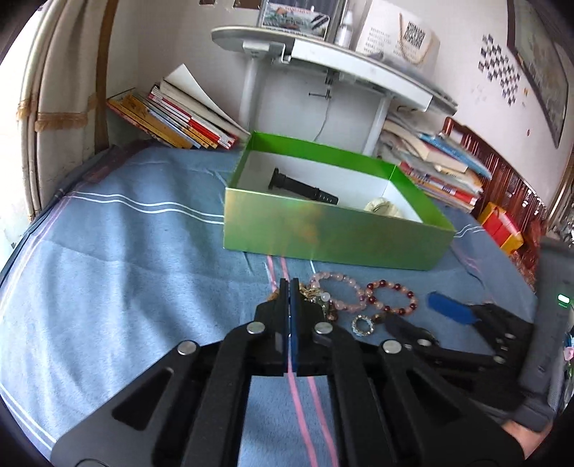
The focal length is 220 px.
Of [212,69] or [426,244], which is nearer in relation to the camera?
[426,244]

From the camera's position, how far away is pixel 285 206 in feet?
0.63

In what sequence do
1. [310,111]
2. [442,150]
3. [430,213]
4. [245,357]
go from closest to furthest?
1. [245,357]
2. [430,213]
3. [442,150]
4. [310,111]

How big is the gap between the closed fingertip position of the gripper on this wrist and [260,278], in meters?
0.08

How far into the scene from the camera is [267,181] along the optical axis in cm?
32.5

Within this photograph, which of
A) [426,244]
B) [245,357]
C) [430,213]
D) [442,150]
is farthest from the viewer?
[442,150]

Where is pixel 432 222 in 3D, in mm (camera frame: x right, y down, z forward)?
(209, -8, 267)

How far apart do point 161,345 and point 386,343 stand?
152mm

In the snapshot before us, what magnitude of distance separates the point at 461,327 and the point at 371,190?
0.929 feet

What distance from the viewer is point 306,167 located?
368 millimetres

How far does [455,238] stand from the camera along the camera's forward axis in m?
0.36

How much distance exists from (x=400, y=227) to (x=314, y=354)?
0.18m

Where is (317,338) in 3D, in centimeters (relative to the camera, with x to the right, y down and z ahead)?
(1.1, 4.1, 7.4)

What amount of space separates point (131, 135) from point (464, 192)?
2.804ft

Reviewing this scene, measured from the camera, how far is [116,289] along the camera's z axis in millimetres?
150

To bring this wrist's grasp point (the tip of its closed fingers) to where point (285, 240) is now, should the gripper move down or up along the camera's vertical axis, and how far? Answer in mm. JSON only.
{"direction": "up", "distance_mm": 22}

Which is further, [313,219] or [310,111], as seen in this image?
[310,111]

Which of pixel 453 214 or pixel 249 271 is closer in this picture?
pixel 249 271

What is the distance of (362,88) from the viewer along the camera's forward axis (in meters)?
0.49

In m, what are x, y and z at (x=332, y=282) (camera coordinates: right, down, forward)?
(0.048, 0.056, 0.220)

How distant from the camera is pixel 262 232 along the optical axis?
0.21 meters

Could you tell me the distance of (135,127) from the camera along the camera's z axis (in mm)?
382

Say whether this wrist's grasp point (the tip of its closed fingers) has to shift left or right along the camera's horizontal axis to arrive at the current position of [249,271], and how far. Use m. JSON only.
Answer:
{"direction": "left", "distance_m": 0.036}

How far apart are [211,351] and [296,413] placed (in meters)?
0.10

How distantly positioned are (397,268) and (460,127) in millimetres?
755

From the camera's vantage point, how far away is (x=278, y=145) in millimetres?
351

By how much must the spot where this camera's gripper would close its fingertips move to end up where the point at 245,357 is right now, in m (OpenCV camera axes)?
(-0.013, 0.007, -0.068)
